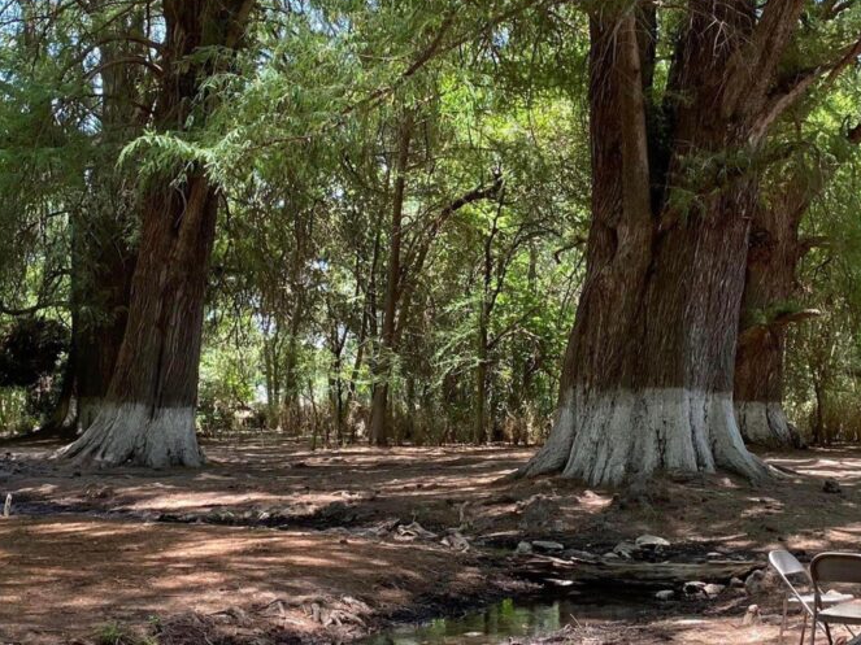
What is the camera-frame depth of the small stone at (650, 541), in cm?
1035.9
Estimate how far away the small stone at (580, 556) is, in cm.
1017.2
